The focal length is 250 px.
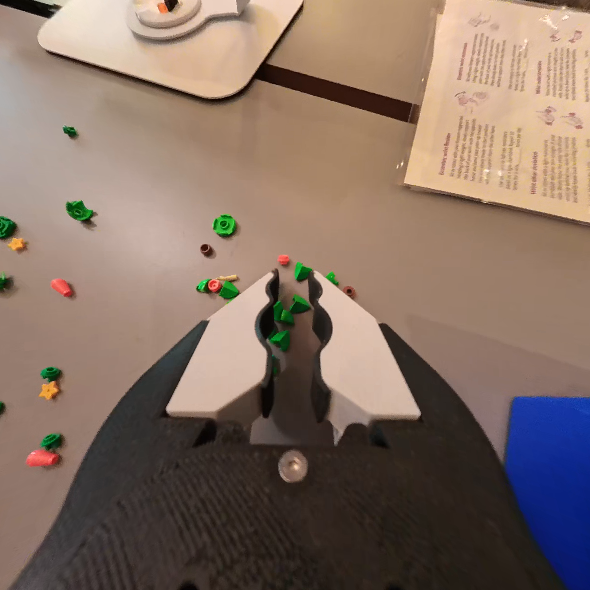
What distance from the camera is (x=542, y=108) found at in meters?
0.187

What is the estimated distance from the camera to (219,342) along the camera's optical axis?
8.5 centimetres

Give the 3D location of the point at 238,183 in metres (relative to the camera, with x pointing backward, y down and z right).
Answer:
(-0.184, -0.083, -0.042)

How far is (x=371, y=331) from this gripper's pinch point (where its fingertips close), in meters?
0.074

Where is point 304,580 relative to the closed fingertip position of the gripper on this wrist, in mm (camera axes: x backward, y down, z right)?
(115, 57, 1)

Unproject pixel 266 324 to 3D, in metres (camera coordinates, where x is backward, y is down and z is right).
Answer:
(-0.104, 0.012, -0.012)

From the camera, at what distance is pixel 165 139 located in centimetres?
19.9

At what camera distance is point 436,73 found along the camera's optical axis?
7.99 inches

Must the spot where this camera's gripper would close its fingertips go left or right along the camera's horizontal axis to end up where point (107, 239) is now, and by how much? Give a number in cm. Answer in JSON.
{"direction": "left", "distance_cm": 13.3}

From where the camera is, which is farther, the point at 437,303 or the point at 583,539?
the point at 437,303

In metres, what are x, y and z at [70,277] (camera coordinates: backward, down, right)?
(-0.168, -0.012, -0.152)

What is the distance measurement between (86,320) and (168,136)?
153 millimetres

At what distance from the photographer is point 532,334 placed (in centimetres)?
14.2

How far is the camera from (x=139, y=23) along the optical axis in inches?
9.03

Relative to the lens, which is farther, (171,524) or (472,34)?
(472,34)

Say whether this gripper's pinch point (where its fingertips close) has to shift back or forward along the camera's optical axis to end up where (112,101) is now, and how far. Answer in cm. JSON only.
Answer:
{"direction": "forward", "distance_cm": 6.1}

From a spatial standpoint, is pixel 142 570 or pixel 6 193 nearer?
pixel 142 570

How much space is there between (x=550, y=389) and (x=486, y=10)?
1.049 ft

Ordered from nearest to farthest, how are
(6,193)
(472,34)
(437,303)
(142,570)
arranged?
(142,570) → (437,303) → (6,193) → (472,34)

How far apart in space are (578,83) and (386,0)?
0.595ft

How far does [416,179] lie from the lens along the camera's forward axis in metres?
0.173

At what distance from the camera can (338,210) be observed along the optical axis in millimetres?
173

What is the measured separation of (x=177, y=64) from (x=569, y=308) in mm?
347

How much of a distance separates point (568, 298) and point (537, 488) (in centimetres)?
10.9

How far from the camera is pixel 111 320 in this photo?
0.158 m

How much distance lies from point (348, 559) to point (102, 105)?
0.320 meters

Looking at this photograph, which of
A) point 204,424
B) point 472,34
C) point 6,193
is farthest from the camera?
point 472,34
